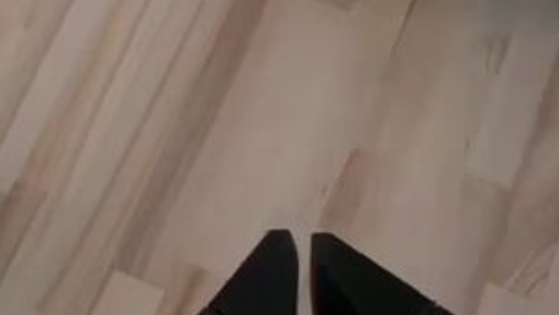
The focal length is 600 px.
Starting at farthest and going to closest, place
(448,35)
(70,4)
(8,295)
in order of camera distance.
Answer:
(448,35) → (70,4) → (8,295)

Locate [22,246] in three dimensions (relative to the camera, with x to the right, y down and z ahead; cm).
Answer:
(-19.2, 6.6, 43.3)

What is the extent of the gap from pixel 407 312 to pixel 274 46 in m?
0.434

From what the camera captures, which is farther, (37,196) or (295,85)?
(295,85)

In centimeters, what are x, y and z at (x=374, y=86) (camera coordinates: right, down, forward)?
(7.8, -5.9, 49.9)

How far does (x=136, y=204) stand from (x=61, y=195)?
5.7 centimetres

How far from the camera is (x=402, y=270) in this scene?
18.61 inches

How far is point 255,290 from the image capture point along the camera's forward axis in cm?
7.9

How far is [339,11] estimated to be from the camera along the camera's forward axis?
50.8 centimetres

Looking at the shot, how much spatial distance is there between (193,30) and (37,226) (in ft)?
0.649

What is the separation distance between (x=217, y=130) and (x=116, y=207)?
9.9 centimetres

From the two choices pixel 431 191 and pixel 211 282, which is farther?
pixel 431 191

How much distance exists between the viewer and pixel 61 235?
1.438ft

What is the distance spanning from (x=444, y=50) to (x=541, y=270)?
19.8 centimetres

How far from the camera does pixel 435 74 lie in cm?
51.0

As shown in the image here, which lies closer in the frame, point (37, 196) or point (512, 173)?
point (37, 196)

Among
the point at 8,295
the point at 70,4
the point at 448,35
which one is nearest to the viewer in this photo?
the point at 8,295

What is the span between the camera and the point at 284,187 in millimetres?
471

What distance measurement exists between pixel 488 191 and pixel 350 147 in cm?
12.0

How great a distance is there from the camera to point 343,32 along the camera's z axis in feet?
1.654

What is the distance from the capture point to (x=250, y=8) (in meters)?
0.496

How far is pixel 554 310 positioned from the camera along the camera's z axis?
0.485 meters

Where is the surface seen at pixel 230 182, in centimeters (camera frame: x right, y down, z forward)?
(-3.9, 1.9, 46.5)
